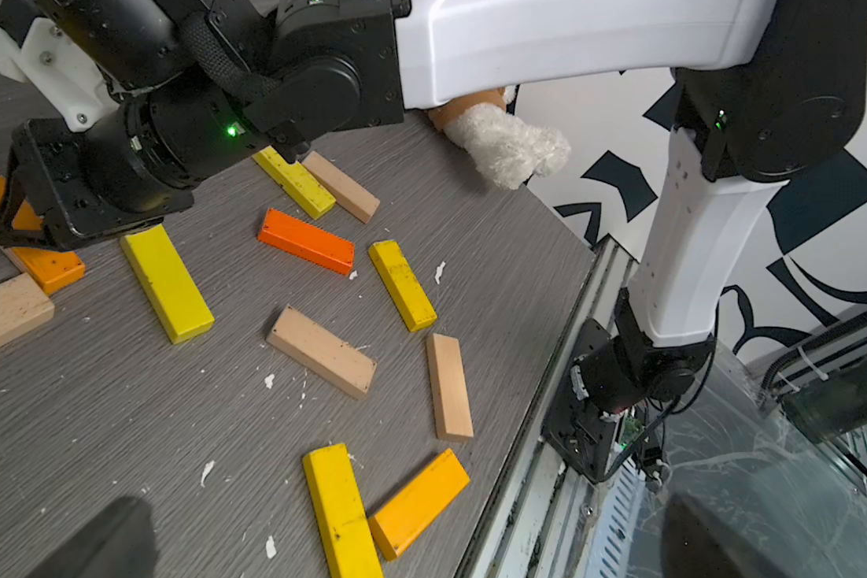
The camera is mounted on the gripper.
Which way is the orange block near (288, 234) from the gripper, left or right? left
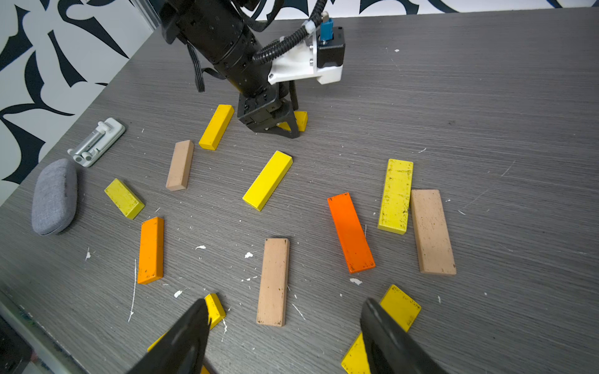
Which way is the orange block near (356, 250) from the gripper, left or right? right
